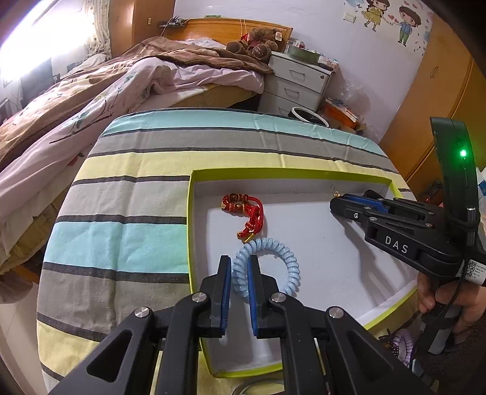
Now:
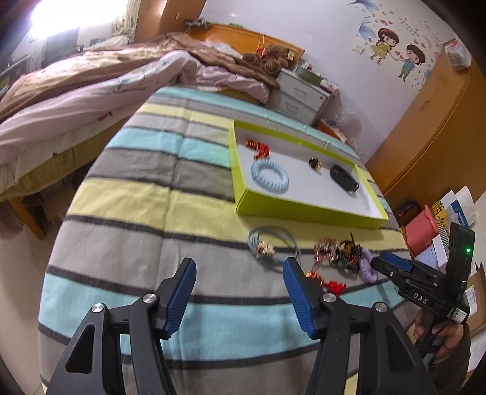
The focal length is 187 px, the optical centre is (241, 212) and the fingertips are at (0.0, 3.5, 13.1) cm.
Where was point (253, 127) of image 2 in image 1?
[233, 172]
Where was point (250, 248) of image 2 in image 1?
out of view
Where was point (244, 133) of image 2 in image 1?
[219, 186]
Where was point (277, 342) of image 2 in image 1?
out of view
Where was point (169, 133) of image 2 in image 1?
[102, 221]
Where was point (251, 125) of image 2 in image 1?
[230, 169]
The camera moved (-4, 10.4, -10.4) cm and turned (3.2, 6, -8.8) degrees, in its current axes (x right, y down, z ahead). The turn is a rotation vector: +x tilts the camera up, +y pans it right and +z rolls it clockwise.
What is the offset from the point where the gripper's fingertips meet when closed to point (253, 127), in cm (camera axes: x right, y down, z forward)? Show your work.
Same point in image 1: (233, 172)
Lens distortion: too large to triangulate
Estimated depth ≈ 26.6 cm
Right of the camera ≈ 1.9 cm
Down from the camera ≈ -13.2 cm
From the fingertips = (right, down, depth) − fingertips = (1.9, -13.2, 26.6) − (0.0, 3.5, 13.1) = (1.9, -16.7, 13.5) cm
If I closed now, would that point be between the fingertips? no
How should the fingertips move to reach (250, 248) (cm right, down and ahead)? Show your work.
Same point in image 1: out of view, so can't triangulate
Estimated depth ≈ 16.8 cm
Right of the camera = (x − centre x) × depth / focal length = (250 − 241) × 16.8 / 187 = 0.8 cm
Down from the camera = (y − centre y) × depth / focal length = (248 − 212) × 16.8 / 187 = 3.2 cm
From the fingertips = (right, down, depth) − fingertips = (0.8, 3.2, 16.8) − (0.0, 3.5, 13.1) = (0.8, -0.3, 3.7) cm
If I closed now, would that point be between the fingertips? no
